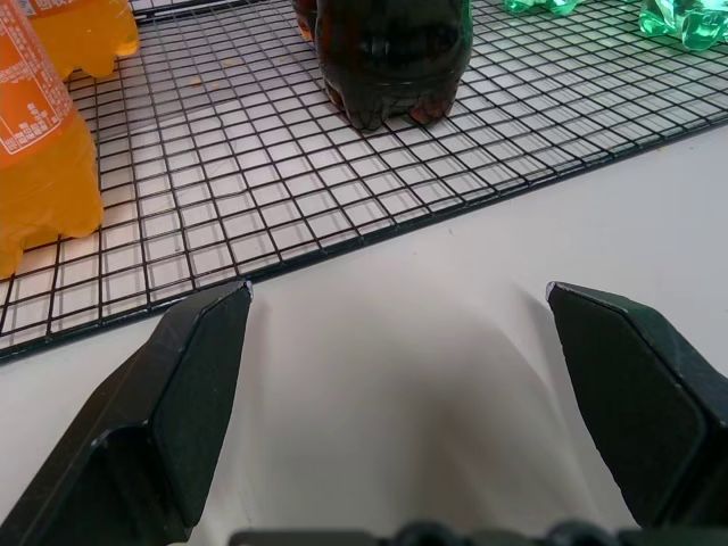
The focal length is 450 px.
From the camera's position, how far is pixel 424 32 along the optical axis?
155 mm

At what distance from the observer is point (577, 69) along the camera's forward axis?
224 mm

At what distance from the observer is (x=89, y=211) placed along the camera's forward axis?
146mm

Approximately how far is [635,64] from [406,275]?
18.6cm

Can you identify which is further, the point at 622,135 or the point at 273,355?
the point at 622,135

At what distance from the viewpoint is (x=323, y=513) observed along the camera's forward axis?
0.310 feet

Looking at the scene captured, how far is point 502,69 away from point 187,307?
0.21m

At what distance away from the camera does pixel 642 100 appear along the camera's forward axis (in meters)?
0.20

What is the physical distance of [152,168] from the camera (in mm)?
184

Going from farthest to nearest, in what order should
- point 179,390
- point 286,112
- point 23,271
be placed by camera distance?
point 286,112, point 23,271, point 179,390

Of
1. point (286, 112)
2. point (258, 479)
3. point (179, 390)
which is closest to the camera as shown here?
point (179, 390)

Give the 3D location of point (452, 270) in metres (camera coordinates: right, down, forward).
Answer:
(0.027, -0.001, 0.139)

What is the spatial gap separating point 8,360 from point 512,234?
0.15m

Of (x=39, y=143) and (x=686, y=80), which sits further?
(x=686, y=80)

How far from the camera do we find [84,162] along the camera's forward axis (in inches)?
5.52

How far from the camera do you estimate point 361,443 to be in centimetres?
10.4

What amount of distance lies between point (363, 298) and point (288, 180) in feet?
0.22

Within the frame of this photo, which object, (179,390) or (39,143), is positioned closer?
(179,390)

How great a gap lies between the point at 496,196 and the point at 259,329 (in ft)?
0.31

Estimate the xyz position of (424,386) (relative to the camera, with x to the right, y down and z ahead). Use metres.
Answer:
(0.015, 0.028, 0.113)

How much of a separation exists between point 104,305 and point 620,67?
252 millimetres

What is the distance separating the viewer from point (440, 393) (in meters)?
0.11

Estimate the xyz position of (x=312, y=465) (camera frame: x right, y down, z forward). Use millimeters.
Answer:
(-12, 43, 101)
